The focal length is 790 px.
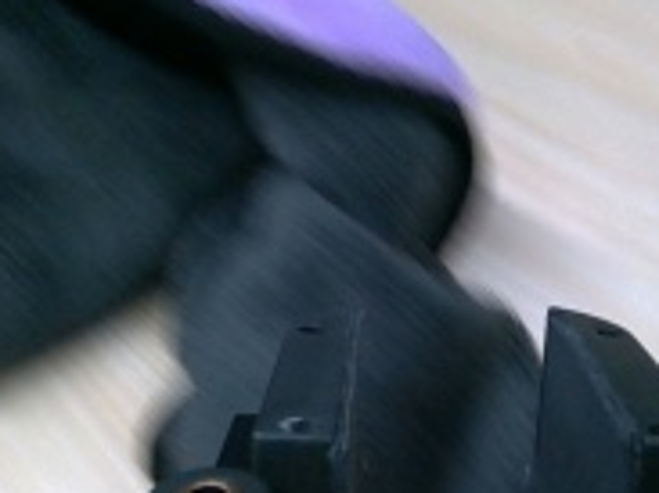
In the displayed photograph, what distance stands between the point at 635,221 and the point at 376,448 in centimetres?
13.3

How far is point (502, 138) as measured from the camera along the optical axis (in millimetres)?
289

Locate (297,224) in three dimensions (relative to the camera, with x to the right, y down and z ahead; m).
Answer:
(-0.007, -0.005, 0.190)

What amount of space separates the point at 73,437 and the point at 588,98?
0.711ft

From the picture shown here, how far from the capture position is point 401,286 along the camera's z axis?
17.7 centimetres

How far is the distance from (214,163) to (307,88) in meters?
0.057

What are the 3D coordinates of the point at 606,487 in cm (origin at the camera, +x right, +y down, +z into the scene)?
(2.8, 2.4, 7.6)

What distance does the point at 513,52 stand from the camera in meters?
0.329

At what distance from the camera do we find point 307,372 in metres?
0.087

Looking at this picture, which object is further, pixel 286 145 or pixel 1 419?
pixel 1 419

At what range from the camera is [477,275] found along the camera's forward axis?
24.3 centimetres

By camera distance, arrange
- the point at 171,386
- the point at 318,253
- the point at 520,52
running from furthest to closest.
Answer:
the point at 520,52 > the point at 171,386 > the point at 318,253

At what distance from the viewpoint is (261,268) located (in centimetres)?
18.9

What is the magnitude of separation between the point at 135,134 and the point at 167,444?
0.300ft

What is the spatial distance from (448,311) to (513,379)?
0.078ft

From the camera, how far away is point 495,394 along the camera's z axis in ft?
0.579

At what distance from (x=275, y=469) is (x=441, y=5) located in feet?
1.074

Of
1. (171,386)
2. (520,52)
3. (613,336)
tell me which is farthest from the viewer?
(520,52)

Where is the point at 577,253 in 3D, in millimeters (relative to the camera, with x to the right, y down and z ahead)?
(78, 2, 241)

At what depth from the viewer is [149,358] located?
0.800 ft

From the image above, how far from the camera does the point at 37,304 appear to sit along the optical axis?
0.799ft

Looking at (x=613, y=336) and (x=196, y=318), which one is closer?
(x=613, y=336)
